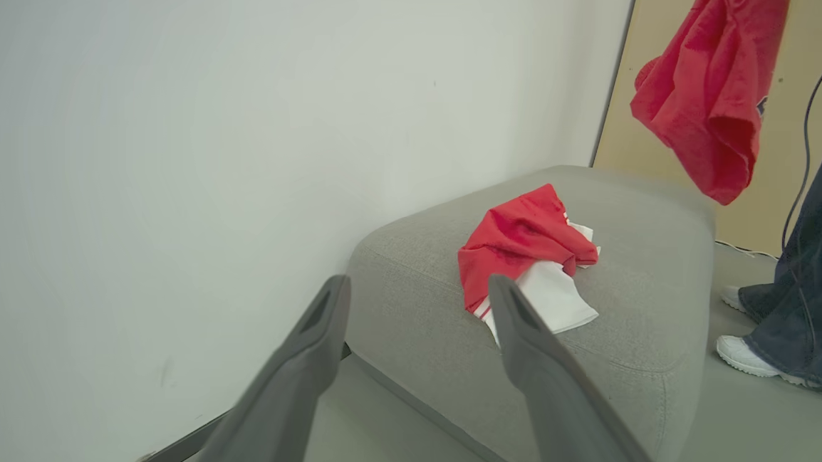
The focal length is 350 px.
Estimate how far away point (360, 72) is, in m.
0.553
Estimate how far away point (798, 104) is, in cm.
123.0
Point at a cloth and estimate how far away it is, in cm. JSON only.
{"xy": [529, 246], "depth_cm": 44.4}
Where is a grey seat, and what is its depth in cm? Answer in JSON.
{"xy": [418, 339], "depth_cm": 52.2}
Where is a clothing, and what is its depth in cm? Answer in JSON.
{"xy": [783, 335], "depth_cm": 71.9}
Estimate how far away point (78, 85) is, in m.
0.313
